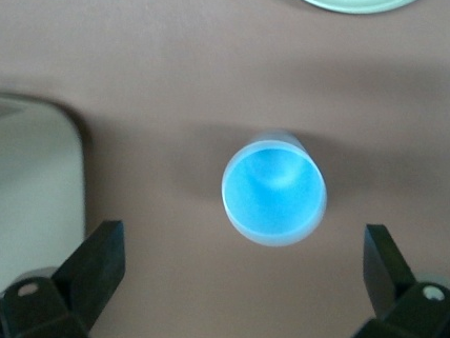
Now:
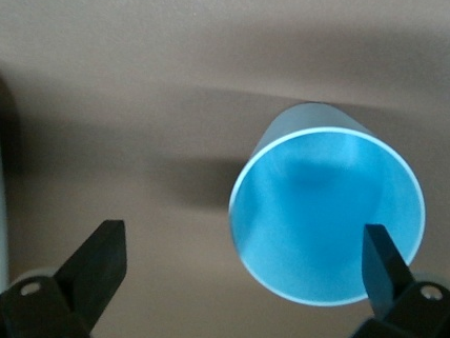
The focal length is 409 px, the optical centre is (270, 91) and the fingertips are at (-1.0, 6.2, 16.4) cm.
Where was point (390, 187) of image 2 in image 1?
[310, 185]
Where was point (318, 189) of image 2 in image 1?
[276, 183]
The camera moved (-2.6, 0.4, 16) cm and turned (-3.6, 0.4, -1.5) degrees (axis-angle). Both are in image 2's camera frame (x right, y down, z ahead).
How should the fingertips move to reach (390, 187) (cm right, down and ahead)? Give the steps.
In image 1: (310, 185)
Lens distortion: small
With the camera's turn undone = (310, 185) rotated by (3.6, -0.4, 1.5) degrees = (305, 159)
Shift in x = 305 − 390 = -85 px
Pixels from centre = 305 − 270 = 35 px
Depth = (focal length × move right − pixels from centre × move ahead) ÷ shift = (409 × (-2.6) − 35 × 16) ÷ (-85) = (-1063.4 − 560) ÷ (-85) = -1623.4 ÷ (-85) = 19.1 cm
Right of the camera = (x − centre x) × depth ÷ focal length = (390 − 270) × 19.1 ÷ 409 = 5.6 cm
Down from the camera = (y − centre y) × depth ÷ focal length = (187 − 91) × 19.1 ÷ 409 = 4.5 cm
From the fingertips = (right, down, depth) − fingertips = (5.6, 4.5, 19.1) − (-1.0, 6.2, 16.4) = (6.6, -1.7, 2.7) cm
Would closing now pinch that exact spot? no
